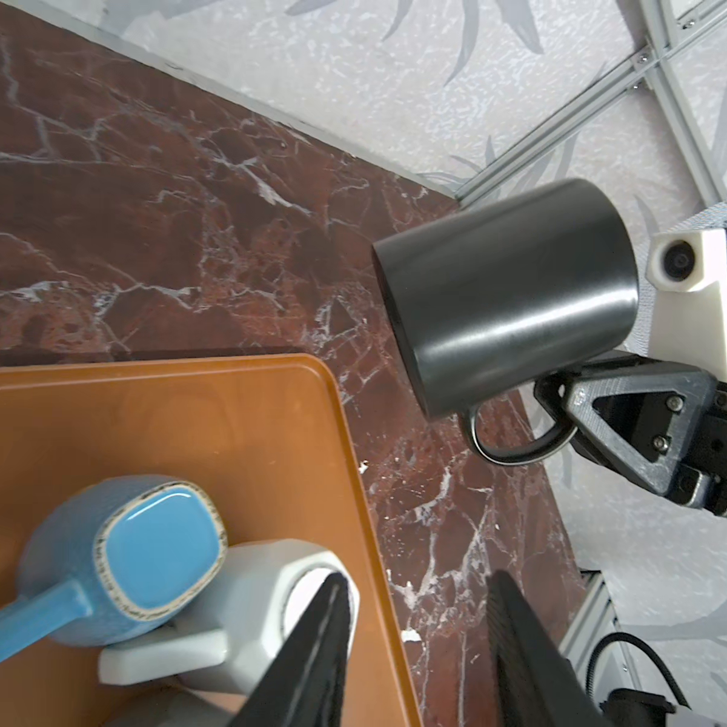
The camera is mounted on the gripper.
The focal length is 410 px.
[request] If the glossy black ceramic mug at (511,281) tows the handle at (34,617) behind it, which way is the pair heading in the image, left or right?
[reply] right
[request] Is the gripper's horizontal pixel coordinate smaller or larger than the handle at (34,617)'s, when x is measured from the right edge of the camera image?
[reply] smaller
